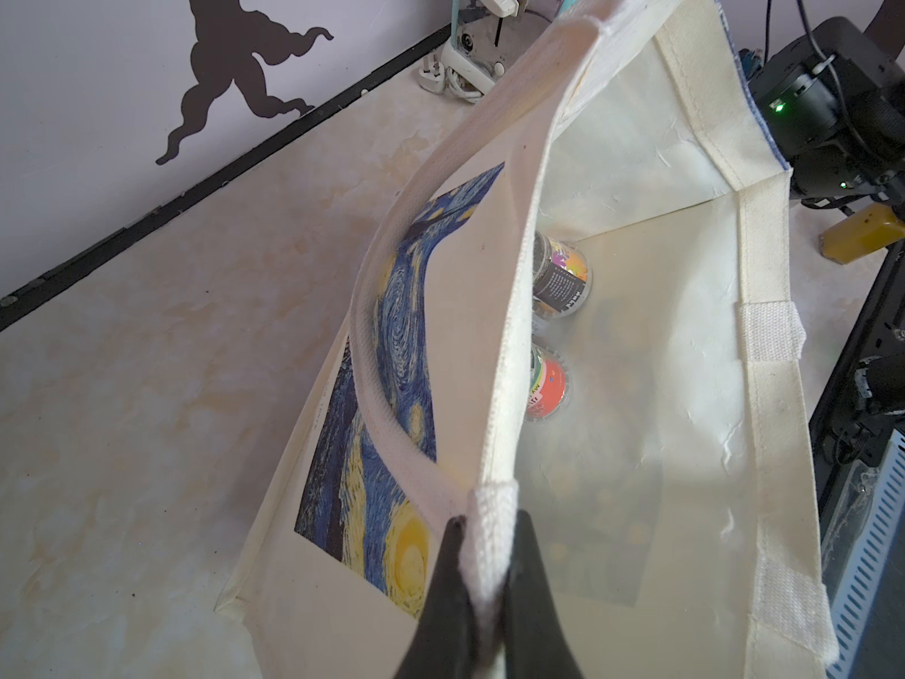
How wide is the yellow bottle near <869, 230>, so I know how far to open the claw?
5 centimeters
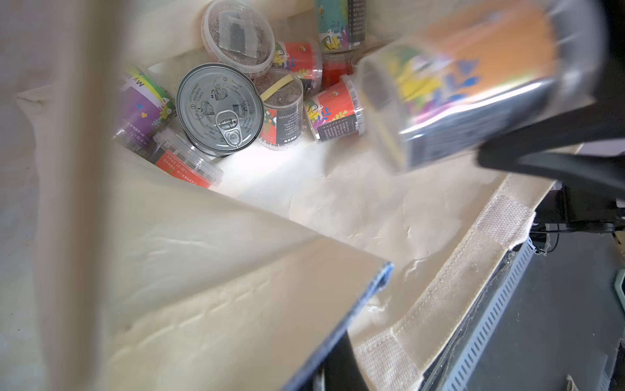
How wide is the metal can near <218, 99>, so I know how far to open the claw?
7 centimeters
